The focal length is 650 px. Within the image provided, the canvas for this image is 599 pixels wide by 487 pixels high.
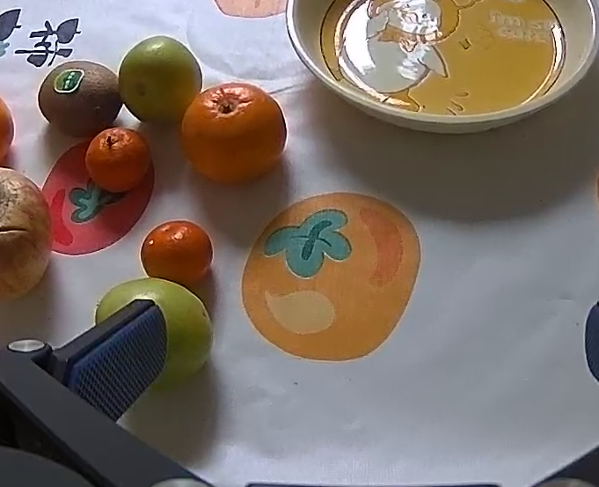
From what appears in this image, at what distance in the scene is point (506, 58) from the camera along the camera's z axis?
39.4cm

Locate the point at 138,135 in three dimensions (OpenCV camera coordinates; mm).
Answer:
(-95, -62, 374)

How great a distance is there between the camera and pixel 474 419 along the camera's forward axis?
29.5cm

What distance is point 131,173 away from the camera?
37.1 centimetres

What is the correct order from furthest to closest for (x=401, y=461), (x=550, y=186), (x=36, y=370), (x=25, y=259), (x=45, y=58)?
(x=45, y=58), (x=550, y=186), (x=25, y=259), (x=401, y=461), (x=36, y=370)

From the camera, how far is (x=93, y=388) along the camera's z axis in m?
0.11

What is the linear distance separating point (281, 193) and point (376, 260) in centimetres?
6.8

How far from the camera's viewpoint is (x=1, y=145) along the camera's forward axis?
1.282 ft

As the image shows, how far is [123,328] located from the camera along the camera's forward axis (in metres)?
0.12

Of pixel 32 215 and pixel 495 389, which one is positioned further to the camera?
pixel 32 215

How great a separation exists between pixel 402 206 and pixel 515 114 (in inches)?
3.15

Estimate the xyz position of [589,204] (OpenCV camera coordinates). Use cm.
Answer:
(16.2, -1.9, 34.2)

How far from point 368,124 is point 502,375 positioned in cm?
17.1

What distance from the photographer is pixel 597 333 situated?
0.13 m

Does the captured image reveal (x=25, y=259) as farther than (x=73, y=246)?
No

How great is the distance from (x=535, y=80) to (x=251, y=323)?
0.23m

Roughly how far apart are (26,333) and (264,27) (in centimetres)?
25.9

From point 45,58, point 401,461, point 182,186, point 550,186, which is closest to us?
point 401,461

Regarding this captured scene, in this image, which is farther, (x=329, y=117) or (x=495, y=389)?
(x=329, y=117)

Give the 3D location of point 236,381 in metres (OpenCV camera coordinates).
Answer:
(-0.032, 0.069, 0.320)

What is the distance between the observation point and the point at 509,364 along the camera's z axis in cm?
30.6

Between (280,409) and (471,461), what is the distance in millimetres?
93

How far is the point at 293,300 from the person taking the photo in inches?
13.31
